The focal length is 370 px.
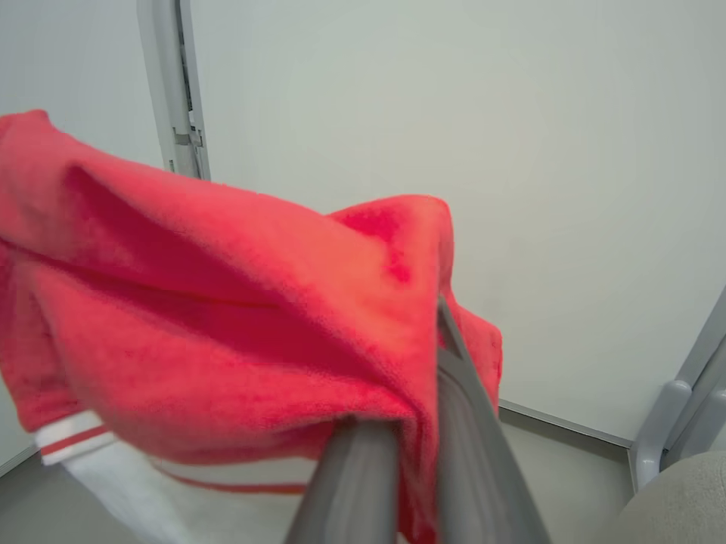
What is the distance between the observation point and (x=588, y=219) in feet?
1.777

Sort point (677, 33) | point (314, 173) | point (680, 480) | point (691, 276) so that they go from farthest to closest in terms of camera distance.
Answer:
point (314, 173)
point (691, 276)
point (677, 33)
point (680, 480)

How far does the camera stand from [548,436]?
74.0 cm

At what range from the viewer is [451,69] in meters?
0.553

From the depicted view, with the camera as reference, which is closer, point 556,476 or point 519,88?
point 519,88

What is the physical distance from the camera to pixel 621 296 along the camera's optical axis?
55.5 cm

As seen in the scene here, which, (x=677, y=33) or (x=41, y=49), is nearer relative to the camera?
(x=677, y=33)

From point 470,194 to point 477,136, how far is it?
91 millimetres

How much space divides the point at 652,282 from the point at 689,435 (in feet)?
1.010

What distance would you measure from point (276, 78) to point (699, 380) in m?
0.903

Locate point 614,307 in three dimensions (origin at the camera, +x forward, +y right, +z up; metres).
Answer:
(0.567, 0.419, -0.058)

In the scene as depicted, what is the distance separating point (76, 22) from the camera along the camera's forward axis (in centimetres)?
58.8

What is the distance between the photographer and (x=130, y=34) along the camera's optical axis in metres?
0.659

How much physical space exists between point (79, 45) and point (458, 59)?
55.8 centimetres

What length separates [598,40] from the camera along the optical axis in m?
0.455

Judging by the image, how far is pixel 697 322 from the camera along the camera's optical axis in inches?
20.20

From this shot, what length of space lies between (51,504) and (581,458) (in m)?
0.987

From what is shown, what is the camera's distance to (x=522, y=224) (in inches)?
23.31

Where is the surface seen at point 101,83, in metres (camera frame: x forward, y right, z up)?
(0.630, -0.406, 0.294)

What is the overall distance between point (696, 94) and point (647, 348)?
0.387 metres

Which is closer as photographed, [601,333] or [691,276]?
[691,276]

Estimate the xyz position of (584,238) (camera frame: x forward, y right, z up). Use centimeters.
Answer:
(55.4, 35.2, 5.5)

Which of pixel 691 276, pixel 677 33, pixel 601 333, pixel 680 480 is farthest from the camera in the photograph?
pixel 601 333
